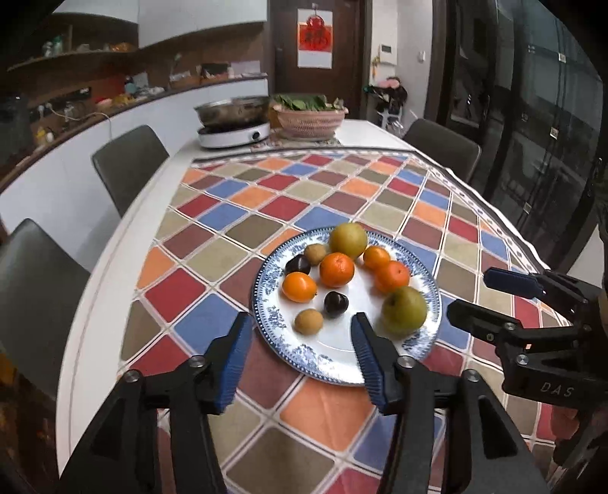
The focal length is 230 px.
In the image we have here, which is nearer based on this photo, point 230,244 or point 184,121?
point 230,244

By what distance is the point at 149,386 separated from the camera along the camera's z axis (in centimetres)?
6.5

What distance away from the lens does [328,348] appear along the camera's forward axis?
21.0cm

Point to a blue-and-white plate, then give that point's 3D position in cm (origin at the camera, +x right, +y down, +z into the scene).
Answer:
(300, 353), at (0.0, 8.7, 20.1)

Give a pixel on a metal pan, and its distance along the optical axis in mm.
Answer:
(233,112), 565 mm

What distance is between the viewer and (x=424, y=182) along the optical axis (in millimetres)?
496

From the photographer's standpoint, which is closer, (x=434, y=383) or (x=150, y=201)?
(x=434, y=383)

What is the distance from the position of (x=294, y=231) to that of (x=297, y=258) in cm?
8.6

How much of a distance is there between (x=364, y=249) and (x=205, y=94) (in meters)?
1.804

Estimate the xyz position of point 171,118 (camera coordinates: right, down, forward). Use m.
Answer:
(-1.004, -1.087, 1.372)

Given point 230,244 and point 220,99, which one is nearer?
point 230,244

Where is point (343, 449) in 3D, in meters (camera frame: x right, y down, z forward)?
(0.035, 0.159, 0.144)

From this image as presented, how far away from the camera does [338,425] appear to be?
0.160m

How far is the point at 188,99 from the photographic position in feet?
4.328

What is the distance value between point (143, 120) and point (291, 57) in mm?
1420

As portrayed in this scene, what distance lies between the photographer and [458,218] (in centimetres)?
38.8

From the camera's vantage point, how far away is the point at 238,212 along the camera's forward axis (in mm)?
382

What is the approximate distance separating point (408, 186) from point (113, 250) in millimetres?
616

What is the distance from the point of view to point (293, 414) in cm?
16.8
